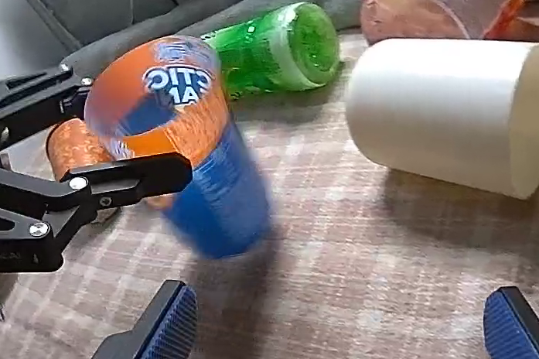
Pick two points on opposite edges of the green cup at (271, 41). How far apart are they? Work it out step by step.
Physical size ≈ 6.5 cm
Edge pixels: (261, 13), (290, 93)
Size in pixels = √((290 − 261)² + (93 − 13)²) = 85 px
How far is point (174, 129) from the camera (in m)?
0.195
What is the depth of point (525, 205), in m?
0.225
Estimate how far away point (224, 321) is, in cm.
25.4
